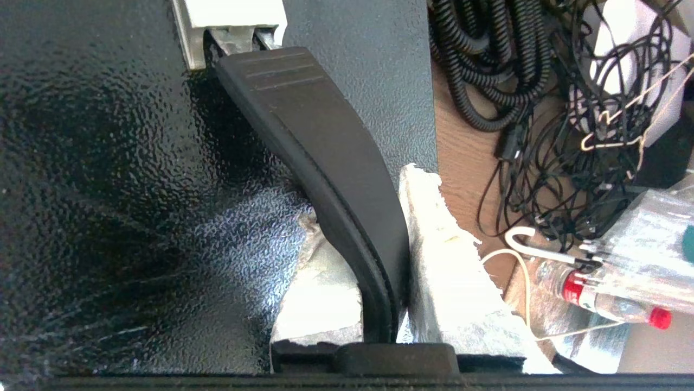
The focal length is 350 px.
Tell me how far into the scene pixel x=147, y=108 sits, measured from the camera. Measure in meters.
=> 0.175 m.
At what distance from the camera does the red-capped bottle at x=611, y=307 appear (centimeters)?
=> 62.0 cm.
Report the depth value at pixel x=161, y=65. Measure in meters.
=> 0.176 m.
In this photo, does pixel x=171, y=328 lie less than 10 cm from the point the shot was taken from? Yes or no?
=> No.
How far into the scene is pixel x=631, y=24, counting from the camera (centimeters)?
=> 62.6 cm.
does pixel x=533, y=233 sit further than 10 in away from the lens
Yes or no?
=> Yes.
